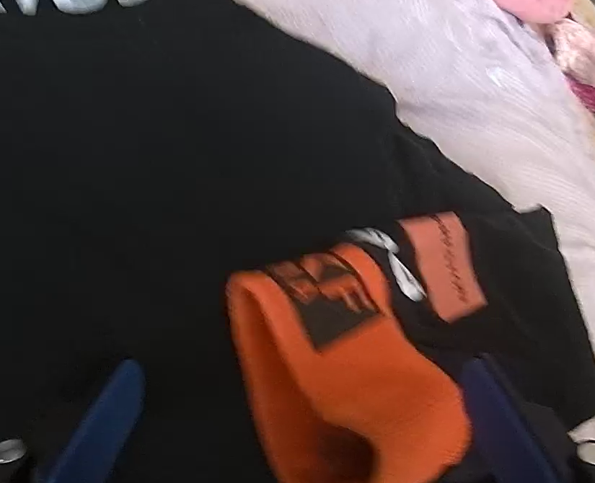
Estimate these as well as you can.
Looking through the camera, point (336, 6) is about twenty-four centimetres away.
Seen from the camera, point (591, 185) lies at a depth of forty-two centimetres.
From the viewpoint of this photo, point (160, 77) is fourteen centimetres away.
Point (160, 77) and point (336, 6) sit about fifteen centimetres from each other.
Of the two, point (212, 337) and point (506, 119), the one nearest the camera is point (212, 337).
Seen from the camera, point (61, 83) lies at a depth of twelve centimetres.
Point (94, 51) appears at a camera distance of thirteen centimetres.
